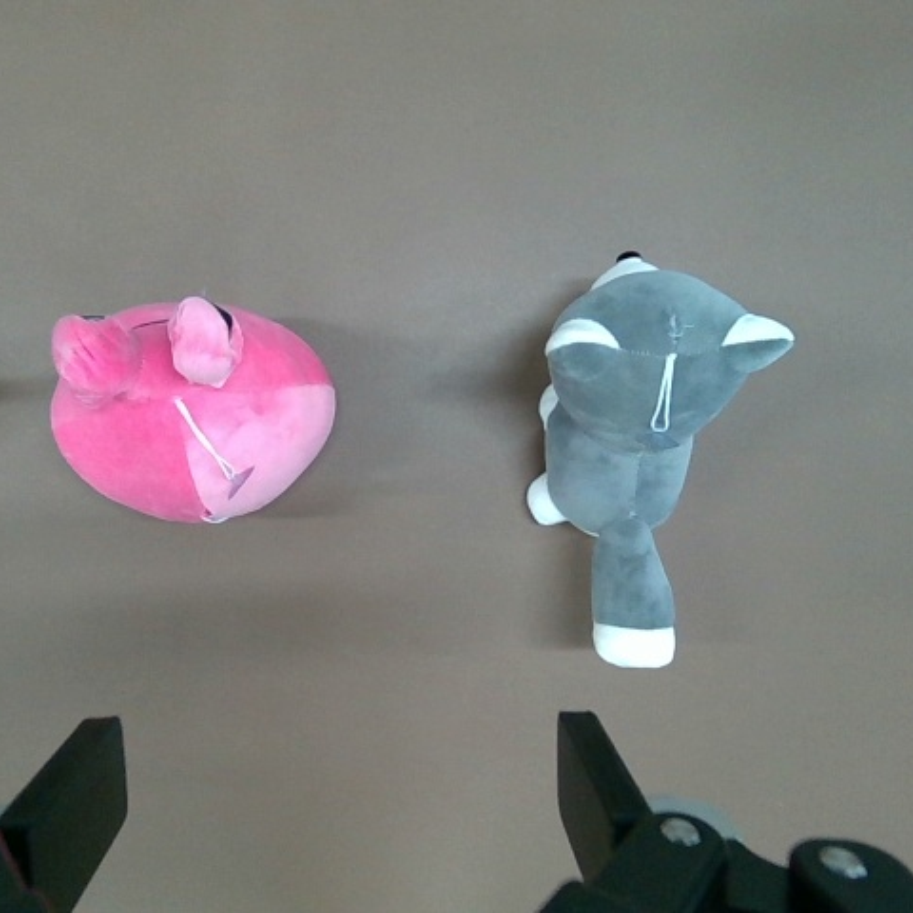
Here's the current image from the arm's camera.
Prompt: What horizontal-and-vertical displacement aligns the gripper with the plush toy at 193,407? Answer in cm. No need to be exact.
Response: 10cm left, 6cm up

Prompt: how far in front of the tool tip is the plush toy at 193,407, along the approach
Answer in cm. No need to be exact.
Response: ~27cm

